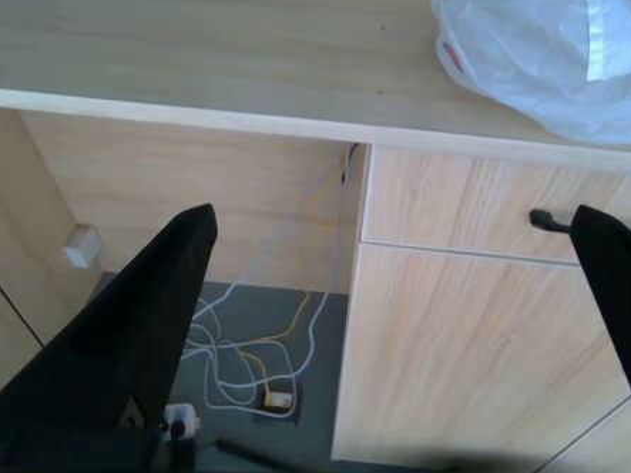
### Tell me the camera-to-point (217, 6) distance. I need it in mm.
509 mm

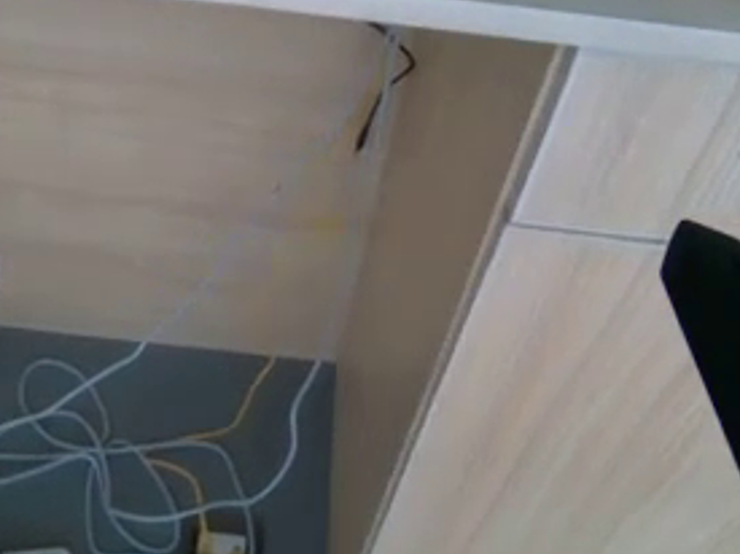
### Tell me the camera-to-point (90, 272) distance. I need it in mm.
1211 mm

